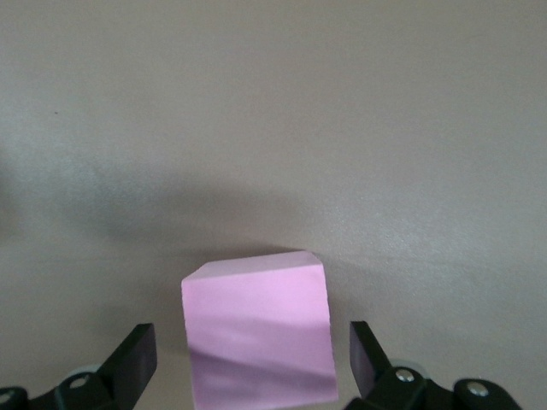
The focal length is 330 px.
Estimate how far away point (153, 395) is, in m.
0.198
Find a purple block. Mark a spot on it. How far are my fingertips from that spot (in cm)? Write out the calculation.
Where the fingertips would meet: pixel (253, 326), depth ≈ 16.4 cm
Purple block: pixel (257, 311), depth ≈ 14.0 cm
Forward = object depth - fingertip depth = 14.0 - 16.4 = -2.4 cm
Right of the fingertips ≈ 0.3 cm
Down from the fingertips ≈ -1.5 cm
Distance = √(forward² + right² + down²) = √((-2.4)² + 0.3² + (-1.5)²) = 2.8 cm
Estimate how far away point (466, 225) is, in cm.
20.2
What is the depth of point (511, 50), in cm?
20.7
